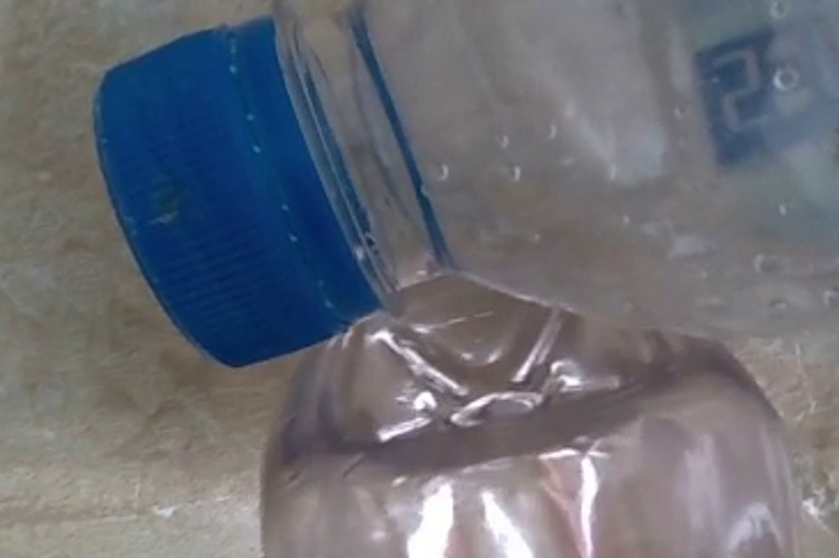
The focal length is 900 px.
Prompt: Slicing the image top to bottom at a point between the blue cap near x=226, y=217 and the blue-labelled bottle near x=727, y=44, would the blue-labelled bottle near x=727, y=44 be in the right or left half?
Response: right

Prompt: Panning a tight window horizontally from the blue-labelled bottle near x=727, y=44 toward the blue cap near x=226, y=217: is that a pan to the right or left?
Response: left

